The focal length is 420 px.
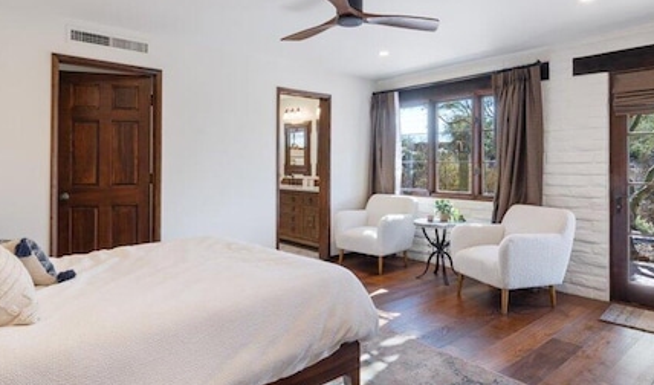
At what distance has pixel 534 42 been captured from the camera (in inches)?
155

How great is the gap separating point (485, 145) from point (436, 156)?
676 millimetres

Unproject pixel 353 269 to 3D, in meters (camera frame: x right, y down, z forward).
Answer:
(0.31, 0.90, 4.89)

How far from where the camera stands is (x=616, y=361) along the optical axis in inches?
102

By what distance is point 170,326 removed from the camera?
1.50 meters

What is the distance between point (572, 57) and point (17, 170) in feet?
16.0

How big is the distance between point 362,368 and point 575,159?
2.91 metres

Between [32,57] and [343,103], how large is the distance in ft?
10.8

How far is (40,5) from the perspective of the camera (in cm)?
317

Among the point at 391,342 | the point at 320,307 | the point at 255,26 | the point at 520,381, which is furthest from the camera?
the point at 255,26

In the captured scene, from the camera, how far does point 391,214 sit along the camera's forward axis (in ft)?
16.4

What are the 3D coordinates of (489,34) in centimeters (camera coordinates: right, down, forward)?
(146, -141, 374)

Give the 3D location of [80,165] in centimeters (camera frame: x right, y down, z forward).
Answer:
(-221, -24, 378)

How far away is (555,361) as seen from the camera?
2586mm

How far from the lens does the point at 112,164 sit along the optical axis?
12.7 ft

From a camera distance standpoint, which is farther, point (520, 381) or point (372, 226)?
point (372, 226)

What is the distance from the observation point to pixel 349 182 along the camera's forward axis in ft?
18.3

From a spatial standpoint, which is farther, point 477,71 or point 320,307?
point 477,71

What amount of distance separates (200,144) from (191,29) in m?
1.07

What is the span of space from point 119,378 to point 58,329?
26cm

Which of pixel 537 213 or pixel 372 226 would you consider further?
pixel 372 226

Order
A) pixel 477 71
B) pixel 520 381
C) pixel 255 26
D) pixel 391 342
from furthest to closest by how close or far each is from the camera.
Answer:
pixel 477 71 > pixel 255 26 > pixel 391 342 > pixel 520 381

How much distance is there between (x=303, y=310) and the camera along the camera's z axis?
185cm
